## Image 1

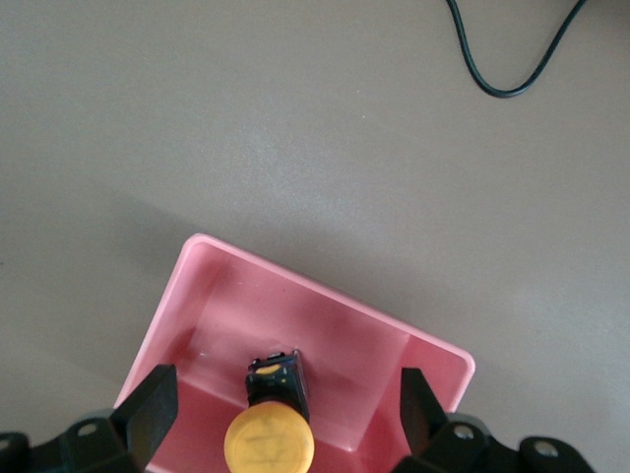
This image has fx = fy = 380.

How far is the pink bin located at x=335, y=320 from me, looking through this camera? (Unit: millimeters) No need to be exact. About 241 mm
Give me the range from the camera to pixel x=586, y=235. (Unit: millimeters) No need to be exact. About 247 mm
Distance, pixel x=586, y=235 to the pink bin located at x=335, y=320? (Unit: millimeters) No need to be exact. About 173 mm
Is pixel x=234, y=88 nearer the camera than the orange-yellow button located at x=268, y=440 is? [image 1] No
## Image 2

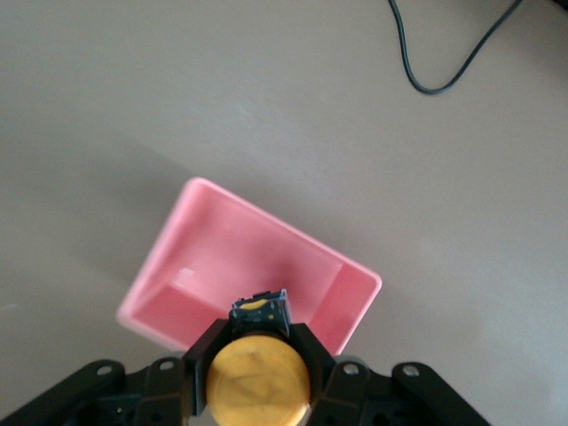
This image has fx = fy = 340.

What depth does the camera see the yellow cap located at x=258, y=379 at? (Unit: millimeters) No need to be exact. About 123 mm
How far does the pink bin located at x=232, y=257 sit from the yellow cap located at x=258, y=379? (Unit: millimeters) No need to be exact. About 175 mm
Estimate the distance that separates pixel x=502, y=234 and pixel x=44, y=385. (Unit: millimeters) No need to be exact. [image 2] About 426 mm
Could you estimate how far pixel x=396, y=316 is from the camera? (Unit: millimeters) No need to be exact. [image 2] About 309 mm
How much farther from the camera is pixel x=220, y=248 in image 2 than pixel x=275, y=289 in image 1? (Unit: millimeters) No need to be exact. 52 mm
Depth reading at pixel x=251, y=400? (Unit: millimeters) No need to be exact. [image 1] About 190 mm
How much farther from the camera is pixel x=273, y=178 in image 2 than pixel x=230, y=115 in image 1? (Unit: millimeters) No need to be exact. 53 mm
